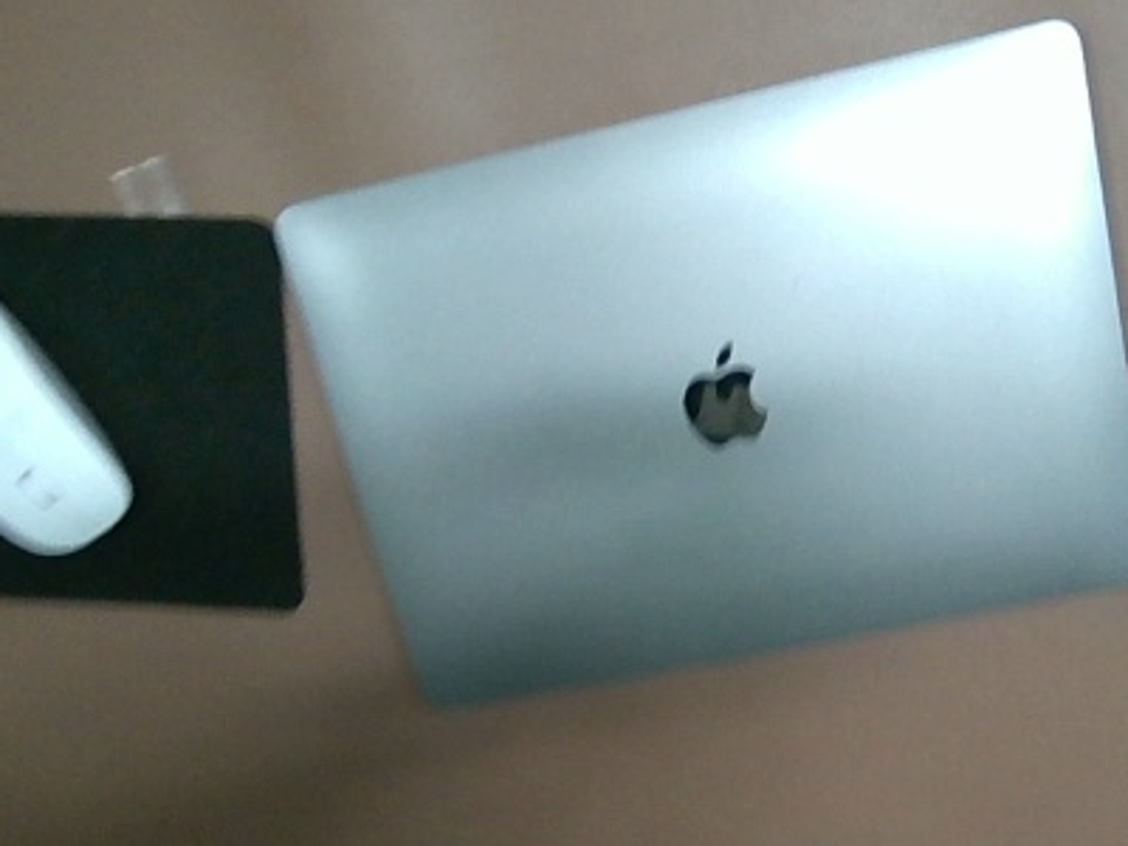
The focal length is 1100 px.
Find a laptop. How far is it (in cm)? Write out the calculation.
Location: (751, 373)
Endpoints: (355, 475), (1115, 295)
Span in pixels = √((1115 - 355)² + (475 - 295)²) = 781 px
Actual span ≈ 30.2 cm
Depth = focal length × actual span / span in pixels = 1100 × 30.2 / 781 = 42.5 cm
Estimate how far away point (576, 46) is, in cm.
40.0
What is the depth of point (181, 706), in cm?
47.5
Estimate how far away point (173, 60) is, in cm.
41.0
